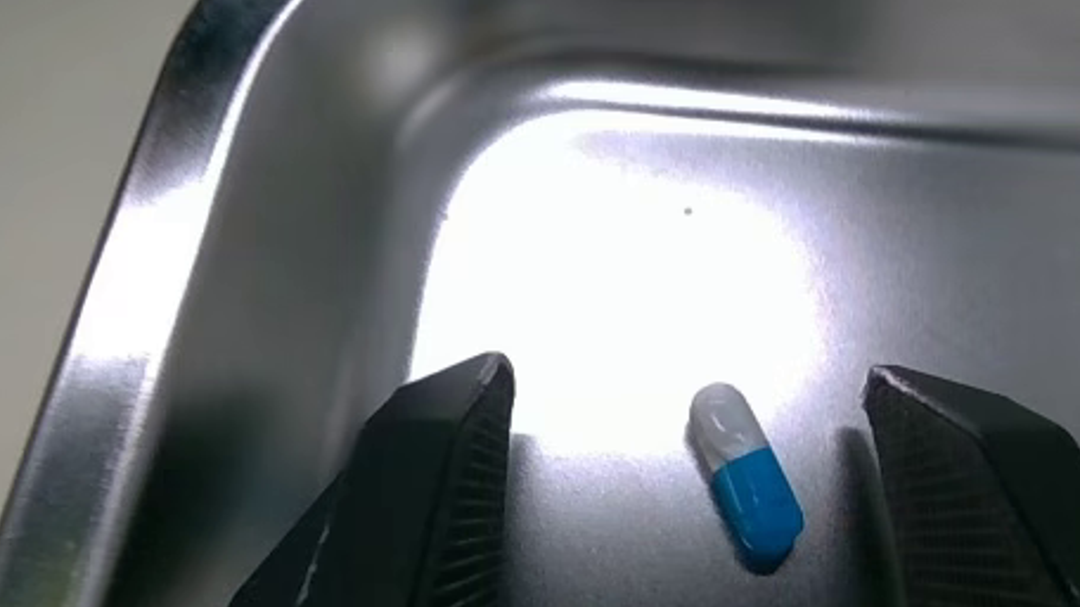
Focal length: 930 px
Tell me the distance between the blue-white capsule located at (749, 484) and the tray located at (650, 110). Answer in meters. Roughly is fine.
0.05 m
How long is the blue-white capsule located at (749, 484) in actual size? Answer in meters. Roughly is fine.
0.02 m
